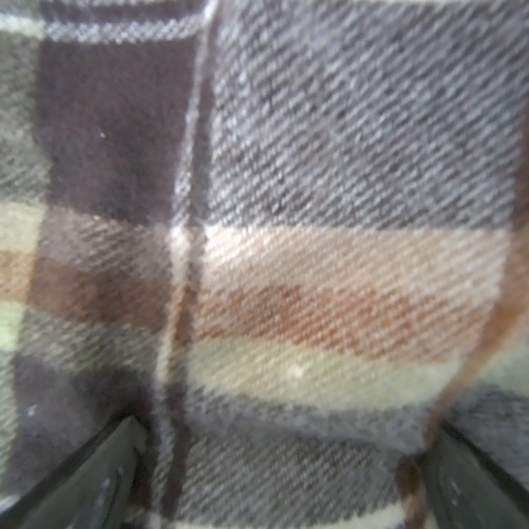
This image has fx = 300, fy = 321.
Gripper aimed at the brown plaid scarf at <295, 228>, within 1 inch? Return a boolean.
False

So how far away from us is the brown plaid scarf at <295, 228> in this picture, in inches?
2.7 inches.

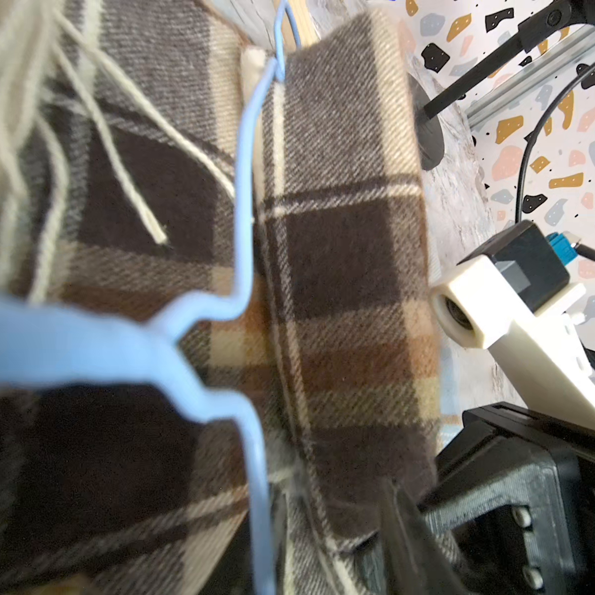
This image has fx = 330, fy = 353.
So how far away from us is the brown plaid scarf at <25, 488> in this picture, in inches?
3.1 inches.

